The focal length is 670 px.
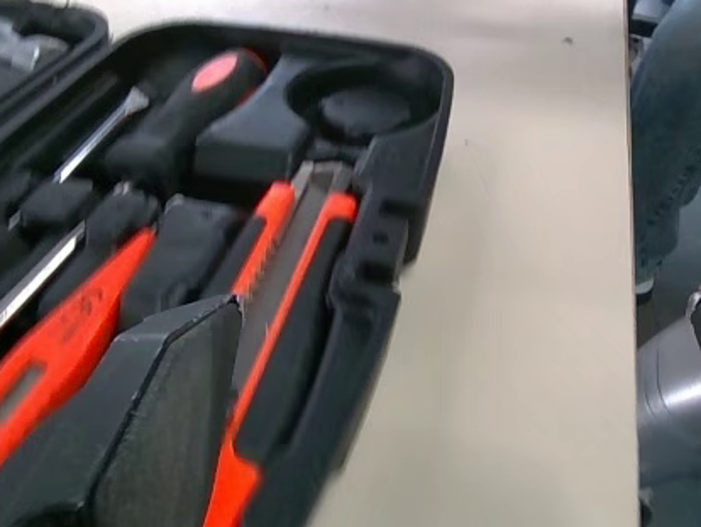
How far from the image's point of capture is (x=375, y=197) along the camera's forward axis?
0.20 meters

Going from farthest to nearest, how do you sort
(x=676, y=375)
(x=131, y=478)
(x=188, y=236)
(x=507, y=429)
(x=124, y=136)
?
(x=676, y=375)
(x=124, y=136)
(x=188, y=236)
(x=507, y=429)
(x=131, y=478)

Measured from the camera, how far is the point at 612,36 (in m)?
0.32

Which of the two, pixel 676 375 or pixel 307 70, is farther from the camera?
pixel 676 375

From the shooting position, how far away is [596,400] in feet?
0.53

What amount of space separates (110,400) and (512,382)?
11.6 cm

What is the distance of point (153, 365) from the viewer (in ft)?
0.25

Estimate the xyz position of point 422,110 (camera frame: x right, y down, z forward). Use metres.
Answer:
(0.027, -0.057, 0.253)

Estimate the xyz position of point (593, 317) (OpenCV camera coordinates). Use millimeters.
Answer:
(67, 15, 181)

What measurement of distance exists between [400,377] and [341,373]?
0.02 m

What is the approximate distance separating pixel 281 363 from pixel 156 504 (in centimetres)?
8.8

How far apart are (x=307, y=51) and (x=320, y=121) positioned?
0.04 m

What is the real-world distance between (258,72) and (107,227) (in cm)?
10.0

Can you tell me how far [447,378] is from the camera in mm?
166

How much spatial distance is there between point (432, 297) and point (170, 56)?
0.17 metres

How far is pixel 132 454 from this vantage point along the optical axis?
66mm

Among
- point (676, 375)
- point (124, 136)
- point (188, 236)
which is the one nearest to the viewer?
point (188, 236)

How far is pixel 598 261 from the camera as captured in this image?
0.20 m

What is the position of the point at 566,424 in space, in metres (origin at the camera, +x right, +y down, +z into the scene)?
(0.052, 0.039, 0.156)

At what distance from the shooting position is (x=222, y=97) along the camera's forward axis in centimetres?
25.2

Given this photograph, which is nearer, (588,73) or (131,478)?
(131,478)

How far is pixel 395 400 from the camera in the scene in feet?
0.53

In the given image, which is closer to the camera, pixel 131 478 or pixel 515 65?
pixel 131 478
